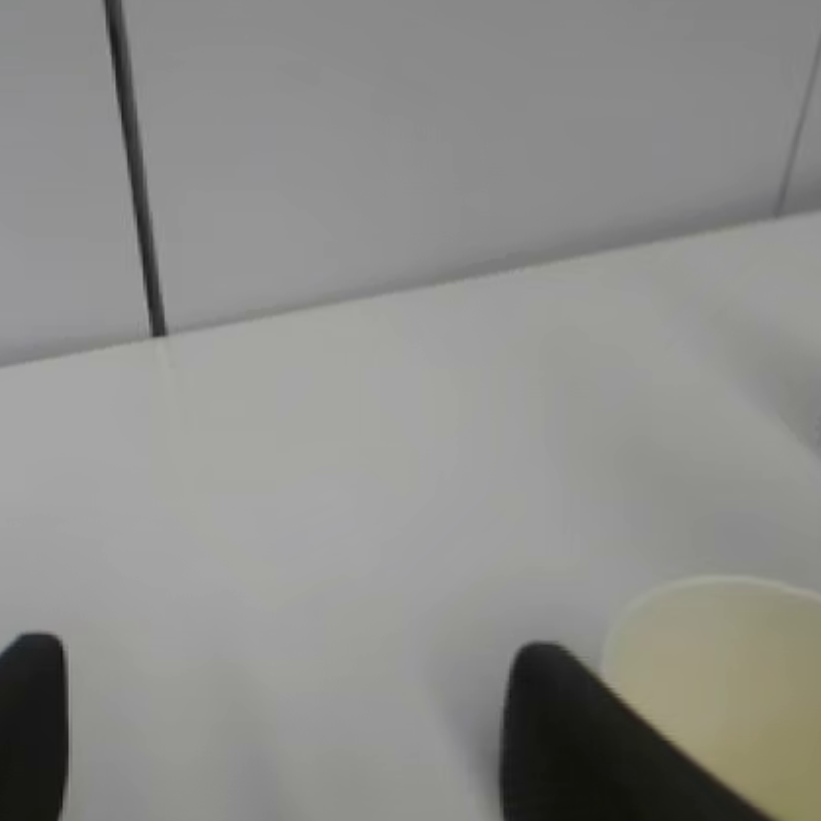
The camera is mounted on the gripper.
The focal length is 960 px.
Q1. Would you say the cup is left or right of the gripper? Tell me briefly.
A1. Should be right.

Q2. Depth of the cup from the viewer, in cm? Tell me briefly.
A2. Close to 25.0 centimetres.

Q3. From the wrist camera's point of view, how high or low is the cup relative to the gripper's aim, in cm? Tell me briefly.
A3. A correction of 8.5 centimetres down.

